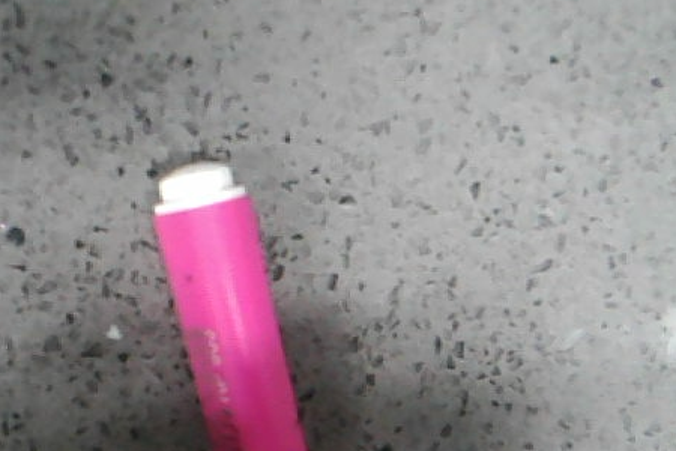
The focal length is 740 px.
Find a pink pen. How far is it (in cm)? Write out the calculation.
Location: (206, 223)
Endpoints: (212, 446), (299, 424)
Apparent size = sqrt((299 - 212)**2 + (446 - 424)**2) = 90 px
Real size ~ 1.5 cm
Distance from the camera = focal length * real size / apparent size = 740 * 1.5 / 90 = 12.3 cm
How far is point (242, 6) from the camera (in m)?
0.129
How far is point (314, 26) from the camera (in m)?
0.133
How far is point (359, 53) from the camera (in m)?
0.136
